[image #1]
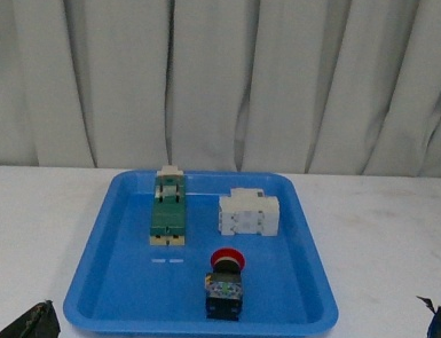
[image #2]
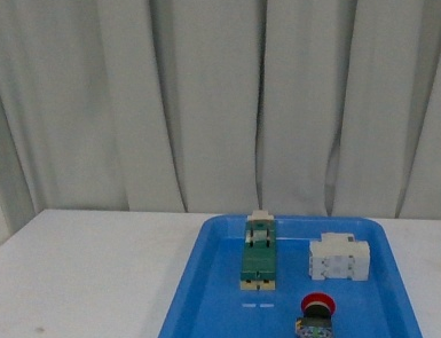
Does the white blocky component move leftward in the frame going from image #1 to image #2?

no

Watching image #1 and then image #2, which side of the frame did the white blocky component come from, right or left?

left

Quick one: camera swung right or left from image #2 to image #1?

right

